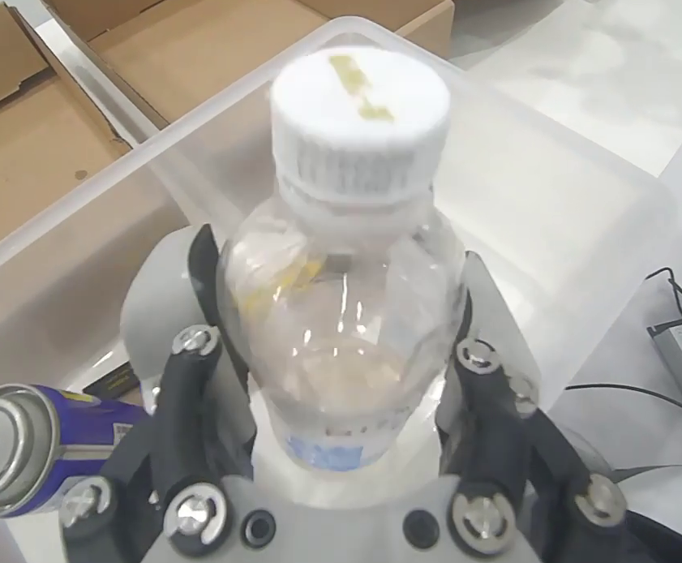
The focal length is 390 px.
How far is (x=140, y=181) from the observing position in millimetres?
182

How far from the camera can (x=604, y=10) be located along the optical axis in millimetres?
353

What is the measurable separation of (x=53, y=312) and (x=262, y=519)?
7.76 inches

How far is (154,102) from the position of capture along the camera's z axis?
0.333 m

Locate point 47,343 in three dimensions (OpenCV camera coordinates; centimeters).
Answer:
(-16.3, 3.5, 21.2)

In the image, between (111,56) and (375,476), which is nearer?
(375,476)

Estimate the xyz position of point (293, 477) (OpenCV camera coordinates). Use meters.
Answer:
(-0.024, 0.101, 0.205)

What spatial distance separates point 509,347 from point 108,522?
0.094 m

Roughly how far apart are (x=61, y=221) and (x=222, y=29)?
0.309 metres

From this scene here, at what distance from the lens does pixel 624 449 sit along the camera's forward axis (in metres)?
0.818

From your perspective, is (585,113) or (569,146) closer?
(569,146)

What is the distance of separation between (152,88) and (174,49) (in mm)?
59

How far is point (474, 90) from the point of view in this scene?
0.602ft

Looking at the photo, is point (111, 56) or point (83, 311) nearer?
point (83, 311)

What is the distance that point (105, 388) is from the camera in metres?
0.222

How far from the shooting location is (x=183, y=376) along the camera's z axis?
3.48 inches

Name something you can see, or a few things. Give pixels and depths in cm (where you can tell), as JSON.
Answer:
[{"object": "clear plastic bottle", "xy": [347, 248]}, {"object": "spray can", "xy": [13, 451], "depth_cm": 12.0}]

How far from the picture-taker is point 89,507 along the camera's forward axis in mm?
71
